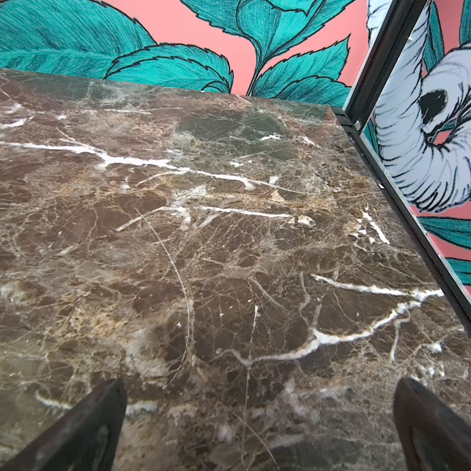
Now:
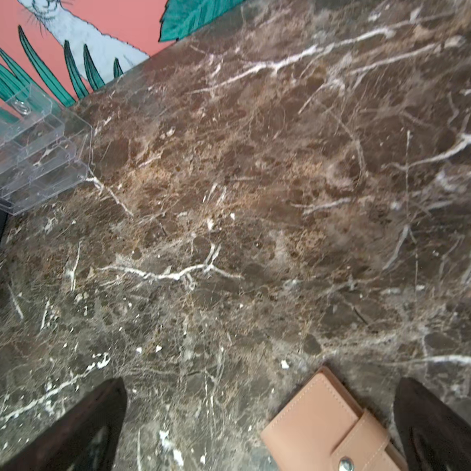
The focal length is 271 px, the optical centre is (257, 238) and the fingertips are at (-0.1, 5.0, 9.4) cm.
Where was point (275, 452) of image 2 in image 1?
out of view
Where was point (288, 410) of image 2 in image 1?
out of view
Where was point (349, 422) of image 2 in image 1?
out of view
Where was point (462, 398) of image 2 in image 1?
out of view
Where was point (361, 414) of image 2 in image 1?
out of view
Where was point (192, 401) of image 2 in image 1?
out of view
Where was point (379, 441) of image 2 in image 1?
out of view
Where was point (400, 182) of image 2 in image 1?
[238, 387]
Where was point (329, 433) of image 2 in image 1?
out of view
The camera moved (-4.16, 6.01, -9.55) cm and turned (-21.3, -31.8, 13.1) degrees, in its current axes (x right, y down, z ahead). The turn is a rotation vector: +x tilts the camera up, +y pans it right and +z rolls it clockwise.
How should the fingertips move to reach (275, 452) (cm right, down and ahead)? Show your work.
Same point in image 1: out of view, so can't triangulate
Estimated depth ≈ 21.6 cm
Right of the camera ≈ 1.4 cm
Down from the camera ≈ 16.0 cm
From the fingertips = (right, down, depth) − fingertips = (1.4, 16.0, 21.6) − (-0.1, 5.0, 9.4) = (1.5, 11.0, 12.2) cm
If I closed now, would that point be between the fingertips? no
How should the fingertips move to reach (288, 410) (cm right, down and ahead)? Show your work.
Same point in image 1: out of view, so can't triangulate
Estimated depth ≈ 21.9 cm
Right of the camera ≈ 2.5 cm
Down from the camera ≈ 13.0 cm
From the fingertips = (right, down, depth) − fingertips = (2.5, 13.0, 21.9) − (-0.1, 5.0, 9.4) = (2.6, 8.0, 12.5) cm
If I closed now, would that point be between the fingertips? no
